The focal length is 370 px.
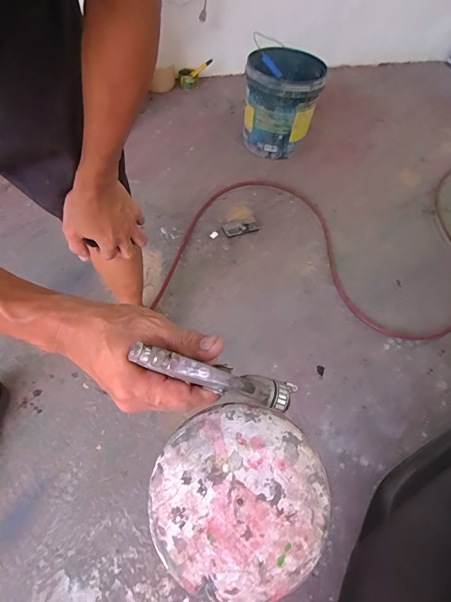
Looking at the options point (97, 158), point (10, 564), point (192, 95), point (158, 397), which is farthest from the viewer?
point (192, 95)

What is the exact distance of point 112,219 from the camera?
0.54 meters

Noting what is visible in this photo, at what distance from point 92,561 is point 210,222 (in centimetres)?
102.5

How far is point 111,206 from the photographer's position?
536 mm

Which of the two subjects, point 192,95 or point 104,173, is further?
point 192,95

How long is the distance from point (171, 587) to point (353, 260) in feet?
3.49

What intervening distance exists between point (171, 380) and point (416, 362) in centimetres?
96.1

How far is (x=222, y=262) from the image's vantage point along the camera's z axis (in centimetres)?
122.8

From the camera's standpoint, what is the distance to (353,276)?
126.0cm

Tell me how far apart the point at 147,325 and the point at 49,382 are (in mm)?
761

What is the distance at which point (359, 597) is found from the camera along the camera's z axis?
1.848ft

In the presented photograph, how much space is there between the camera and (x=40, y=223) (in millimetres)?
1293

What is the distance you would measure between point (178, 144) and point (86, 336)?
1.60 meters

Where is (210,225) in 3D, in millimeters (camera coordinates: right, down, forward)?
(-56, -273, 1334)

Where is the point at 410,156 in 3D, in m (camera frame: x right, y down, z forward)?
(0.880, -0.688, 1.767)

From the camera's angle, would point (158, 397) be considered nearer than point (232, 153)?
Yes

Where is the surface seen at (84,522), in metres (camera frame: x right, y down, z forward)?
(-0.288, 0.453, 0.760)

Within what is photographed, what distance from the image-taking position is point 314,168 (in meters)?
1.68

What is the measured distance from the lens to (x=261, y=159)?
5.311 feet

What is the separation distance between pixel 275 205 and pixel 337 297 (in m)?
0.47

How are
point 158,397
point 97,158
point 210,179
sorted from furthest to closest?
point 210,179 → point 97,158 → point 158,397

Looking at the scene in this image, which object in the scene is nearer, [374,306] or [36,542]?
[36,542]

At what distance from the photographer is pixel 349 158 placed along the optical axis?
5.876 ft
